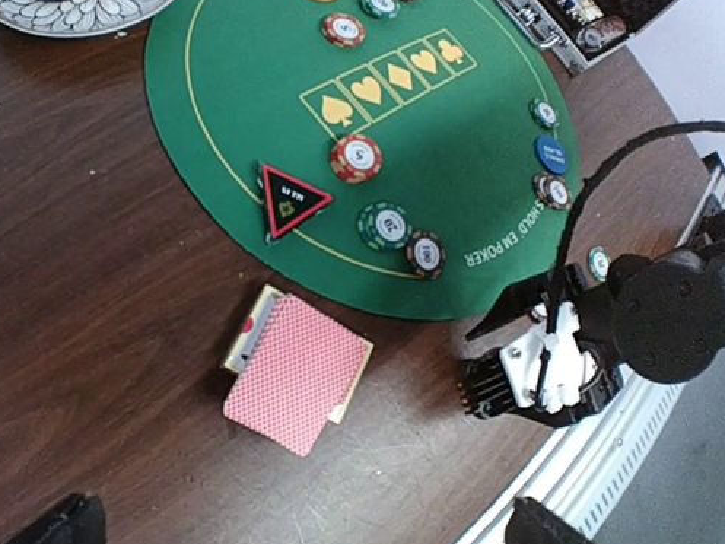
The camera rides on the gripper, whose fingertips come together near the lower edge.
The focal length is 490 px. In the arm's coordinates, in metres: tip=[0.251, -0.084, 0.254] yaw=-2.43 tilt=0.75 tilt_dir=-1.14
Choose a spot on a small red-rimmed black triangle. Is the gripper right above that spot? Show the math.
Small red-rimmed black triangle: pixel (292, 200)
Where the gripper would land: (210, 451)
Error right in the image ≈ 0.052 m
Error up in the image ≈ 0.187 m
Image right, in the arm's axes = (cos(yaw), sin(yaw)) = (cos(-2.43), sin(-2.43)) = (-0.757, -0.653)
Image up, in the arm's axes = (-sin(yaw), cos(yaw)) = (0.653, -0.757)
Move = error right · image right + error up · image up = 0.052 · (-0.757, -0.653) + 0.187 · (0.653, -0.757) = (0.083, -0.176) m
New position = tip + move = (0.251, -0.084) + (0.083, -0.176) = (0.334, -0.260) m
Length of the move = √(0.083² + (-0.176)²) = 0.195 m
Lined up (within 0.02 m)? 0.195 ≥ 0.02, so no
